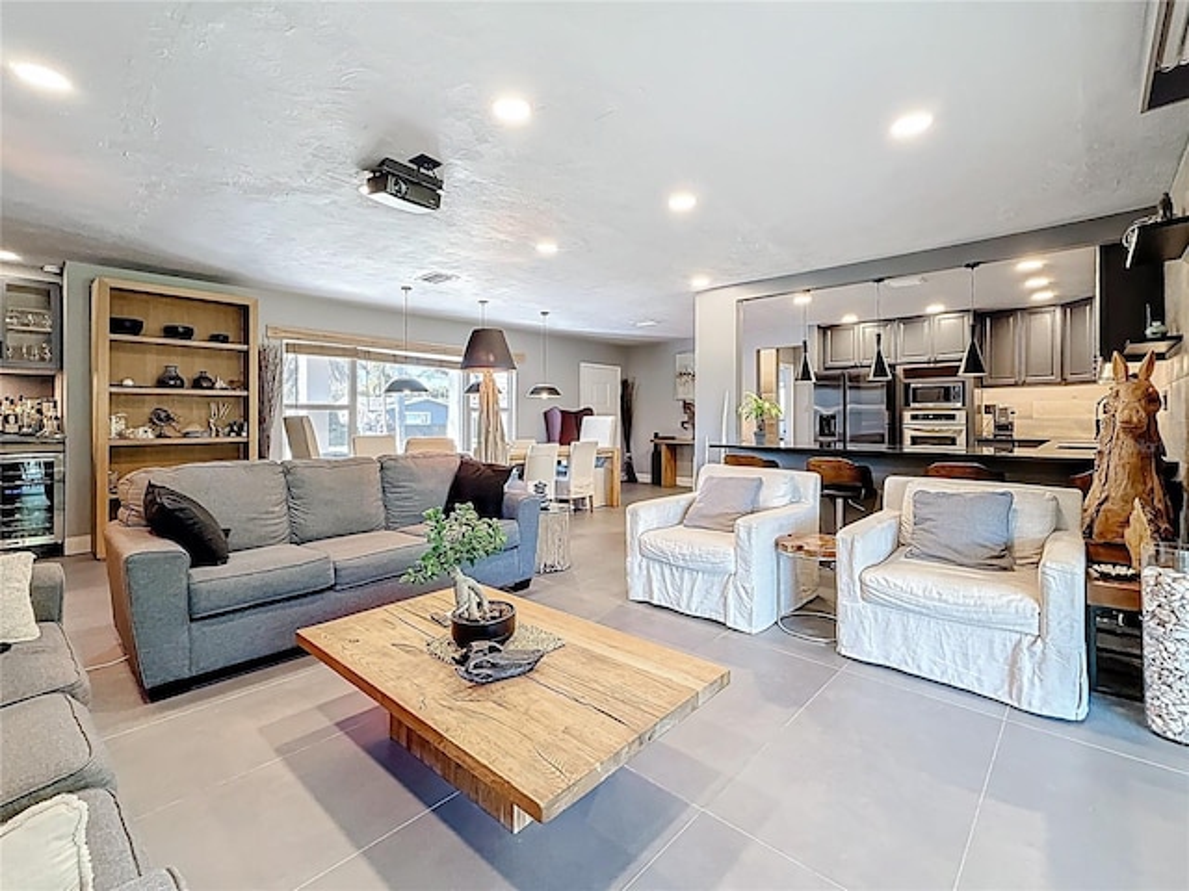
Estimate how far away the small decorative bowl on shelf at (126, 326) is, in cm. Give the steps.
Endpoints: (109, 324), (144, 327)
Actual size ≈ 30.4 cm
Size in pixels = √((144 − 109)² + (327 − 324)²) = 35 px
Focal length ≈ 580 px
Depth = focal length × actual size / size in pixels = 580 × 30.4 / 35 = 503.8 cm
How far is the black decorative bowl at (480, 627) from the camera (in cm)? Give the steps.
Endpoints: (450, 624), (516, 624)
Actual size ≈ 22.2 cm
Size in pixels = 516 − 450 = 66 px
Depth = focal length × actual size / size in pixels = 580 × 22.2 / 66 = 195.1 cm
